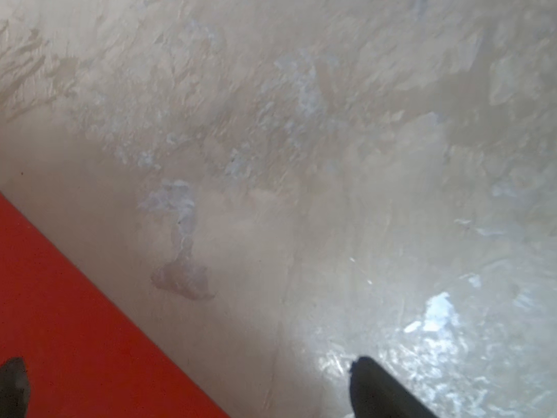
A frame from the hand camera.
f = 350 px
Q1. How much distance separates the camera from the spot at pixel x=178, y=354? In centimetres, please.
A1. 17.9 centimetres

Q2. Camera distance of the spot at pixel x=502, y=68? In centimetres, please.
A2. 15.7 centimetres

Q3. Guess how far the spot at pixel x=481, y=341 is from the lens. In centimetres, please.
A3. 17.0 centimetres

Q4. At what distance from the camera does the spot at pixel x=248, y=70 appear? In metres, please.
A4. 0.161 metres

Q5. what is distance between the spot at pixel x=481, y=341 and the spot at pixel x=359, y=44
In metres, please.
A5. 0.124 metres

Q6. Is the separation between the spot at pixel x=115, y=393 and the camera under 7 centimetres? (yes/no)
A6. no

